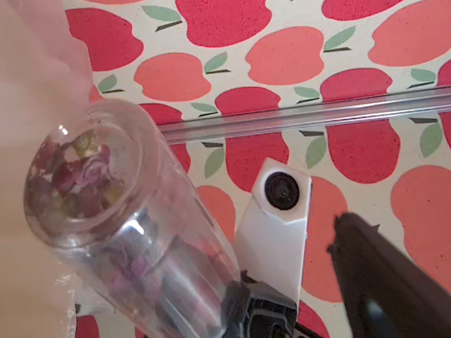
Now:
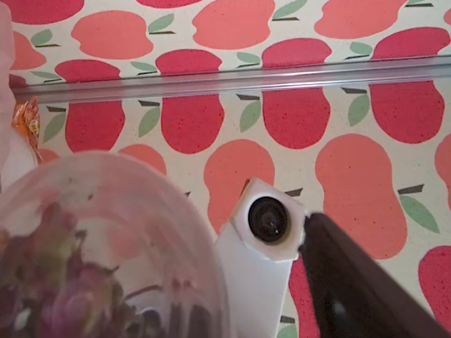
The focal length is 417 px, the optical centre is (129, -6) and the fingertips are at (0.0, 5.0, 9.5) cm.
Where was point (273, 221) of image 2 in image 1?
[285, 191]
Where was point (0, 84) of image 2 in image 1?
[84, 110]
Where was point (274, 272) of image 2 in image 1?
[290, 232]
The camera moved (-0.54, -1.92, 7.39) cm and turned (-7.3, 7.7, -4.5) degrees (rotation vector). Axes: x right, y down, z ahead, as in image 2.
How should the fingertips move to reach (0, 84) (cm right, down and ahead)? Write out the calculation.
Same point in image 1: (84, 110)
Lens distortion: small, but non-square pixels can throw off triangulation
Depth by eye ~ 28.0 cm
Right of the camera ~ -8.7 cm
Down from the camera ~ 5.7 cm
From the fingertips = (right, down, depth) - fingertips = (-8.7, 5.7, 28.0) - (0.0, 5.0, 9.5) = (-8.7, 0.7, 18.5) cm
Between the fingers? no
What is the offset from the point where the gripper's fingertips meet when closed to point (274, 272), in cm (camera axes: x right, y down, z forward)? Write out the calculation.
Same point in image 1: (290, 232)
Lens distortion: small
With the camera's turn undone = (290, 232) rotated by (7.3, -7.7, 4.5) degrees = (206, 167)
Disparity in y = 167 - 272 = -105 px
Pixels from centre = 167 - (-6) = 173 px
Depth = (focal length * move down - pixels from centre * move ahead) / disparity = (417 * (-1.92) - 173 * 7.39) / (-105) = (-800.64 - 1278.47) / (-105) = -2079.11 / (-105) = 19.8 cm
Right of the camera ~ 6.9 cm
Down from the camera ~ 12.4 cm
From the fingertips = (right, down, depth) - fingertips = (6.9, 12.4, 19.8) - (0.0, 5.0, 9.5) = (6.9, 7.4, 10.3) cm
Between the fingers? no
